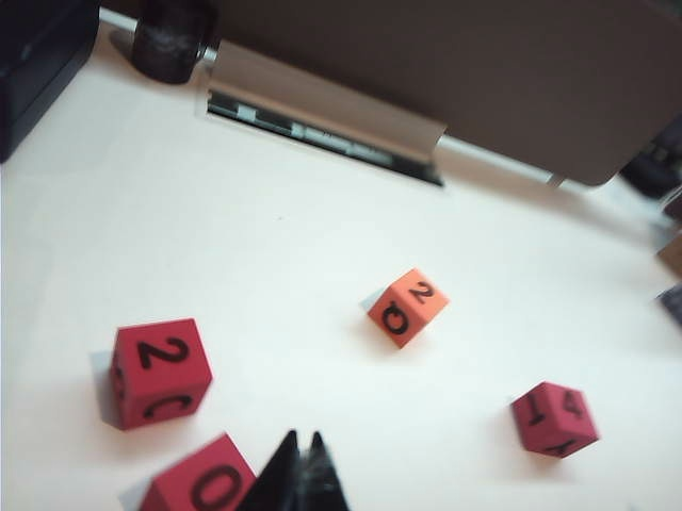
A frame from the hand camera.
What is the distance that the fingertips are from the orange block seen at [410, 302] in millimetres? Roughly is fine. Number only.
378
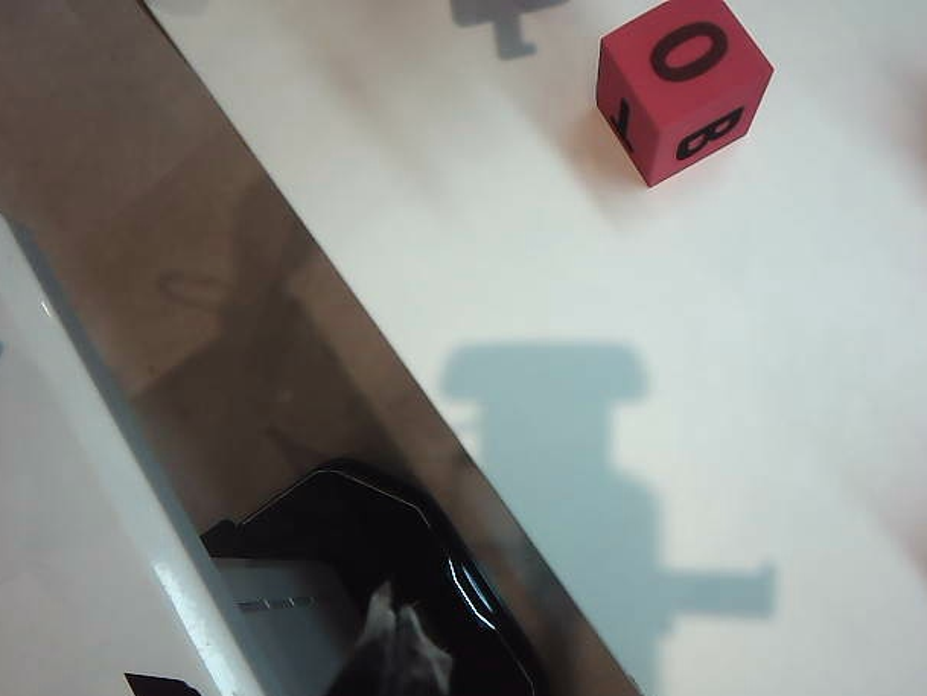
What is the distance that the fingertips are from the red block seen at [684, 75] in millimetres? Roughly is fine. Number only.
258
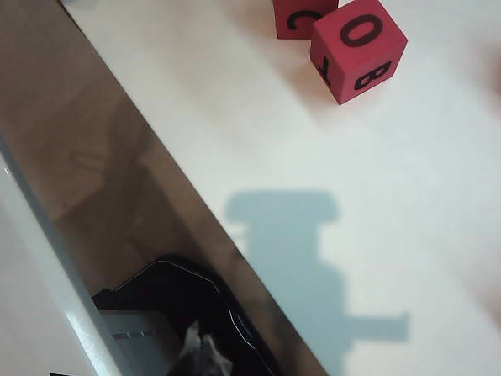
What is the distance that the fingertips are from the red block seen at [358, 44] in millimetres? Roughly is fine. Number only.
257
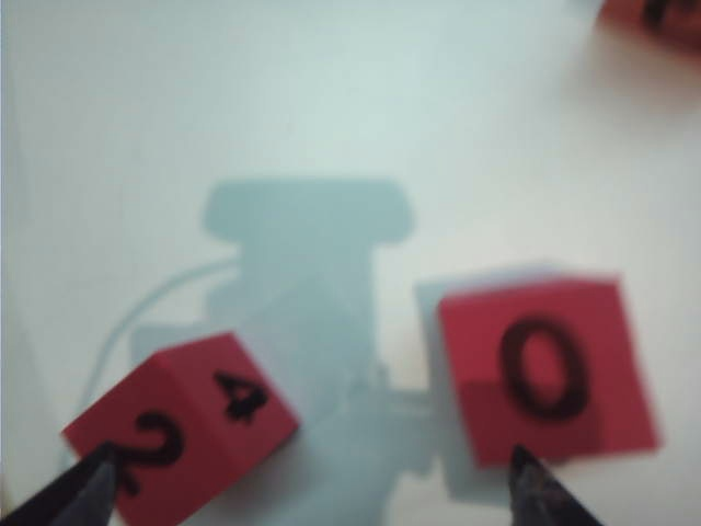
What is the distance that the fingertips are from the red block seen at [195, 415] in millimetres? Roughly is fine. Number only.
81
